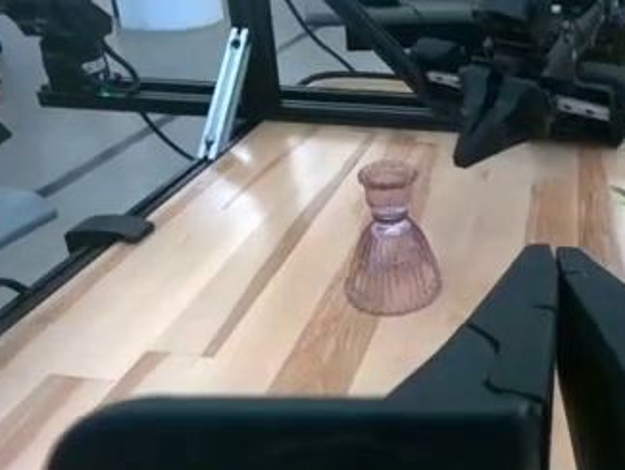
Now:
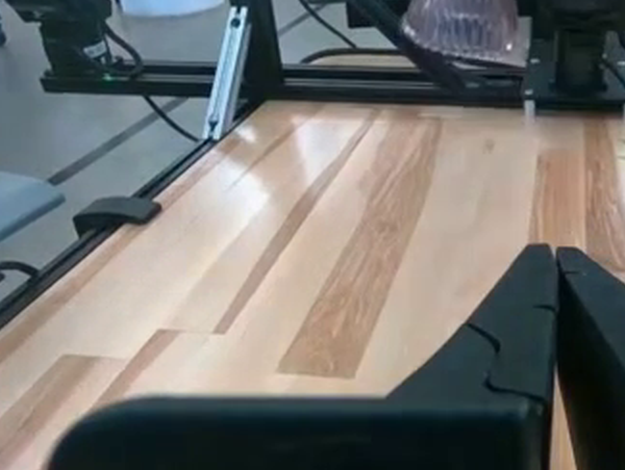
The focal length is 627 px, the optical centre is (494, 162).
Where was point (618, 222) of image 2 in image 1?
[610, 253]
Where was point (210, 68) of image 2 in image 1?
[208, 87]
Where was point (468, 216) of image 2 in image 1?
[461, 244]
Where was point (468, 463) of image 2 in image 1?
on the gripper
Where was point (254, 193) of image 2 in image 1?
[248, 214]
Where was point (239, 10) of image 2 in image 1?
[240, 31]
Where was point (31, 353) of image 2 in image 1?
[17, 372]
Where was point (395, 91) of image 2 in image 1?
[391, 116]
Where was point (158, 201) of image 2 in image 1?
[151, 220]
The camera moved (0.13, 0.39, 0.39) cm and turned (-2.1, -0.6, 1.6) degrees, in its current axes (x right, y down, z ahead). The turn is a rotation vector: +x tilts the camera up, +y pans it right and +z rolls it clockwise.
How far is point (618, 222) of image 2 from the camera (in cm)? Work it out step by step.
Same point in image 1: (610, 253)
Lens distortion: small
Corrected for the turn = (610, 253) rotated by (2.1, 0.6, -1.6) degrees = (618, 226)
Disparity in y = 226 - 222 = 4 px, too small to triangulate
Depth ≈ 47.1 cm
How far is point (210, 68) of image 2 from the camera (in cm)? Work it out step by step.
Same point in image 1: (208, 87)
Lens distortion: small
Corrected for the turn = (208, 87) rotated by (2.1, 0.6, -1.6) degrees = (212, 72)
Disparity in y = 72 - 68 = 4 px, too small to triangulate
Depth ≈ 71.9 cm
